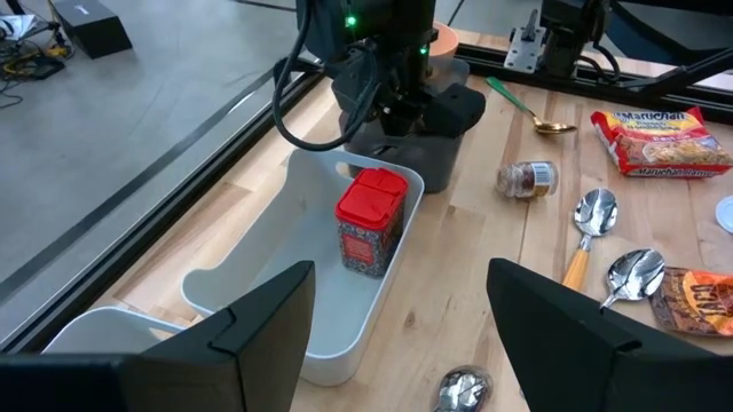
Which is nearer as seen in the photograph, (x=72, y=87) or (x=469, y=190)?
(x=469, y=190)

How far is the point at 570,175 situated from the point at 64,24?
340.3 centimetres

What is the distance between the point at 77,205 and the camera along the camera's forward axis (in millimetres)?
1685

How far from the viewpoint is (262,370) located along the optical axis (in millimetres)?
69

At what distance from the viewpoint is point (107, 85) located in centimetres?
239.8

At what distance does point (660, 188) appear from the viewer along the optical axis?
0.457m

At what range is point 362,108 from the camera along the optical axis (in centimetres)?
32.4

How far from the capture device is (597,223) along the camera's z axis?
1.301 feet

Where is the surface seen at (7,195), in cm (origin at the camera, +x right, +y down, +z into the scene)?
(-170.8, -6.8, 173.1)

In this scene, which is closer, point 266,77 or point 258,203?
point 258,203

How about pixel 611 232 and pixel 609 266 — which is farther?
pixel 611 232

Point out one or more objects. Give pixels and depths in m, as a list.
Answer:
- red-lidded jar (369, 221): 0.303 m
- white bin (345, 275): 0.364 m

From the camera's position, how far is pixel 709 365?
4.4 centimetres

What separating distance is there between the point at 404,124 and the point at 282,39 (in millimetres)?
2891

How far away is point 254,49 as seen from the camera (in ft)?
9.040

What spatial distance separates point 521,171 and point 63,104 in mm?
2801

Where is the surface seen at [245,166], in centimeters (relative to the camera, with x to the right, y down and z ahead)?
(-16.0, -5.5, 47.7)

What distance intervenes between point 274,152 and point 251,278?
204 mm
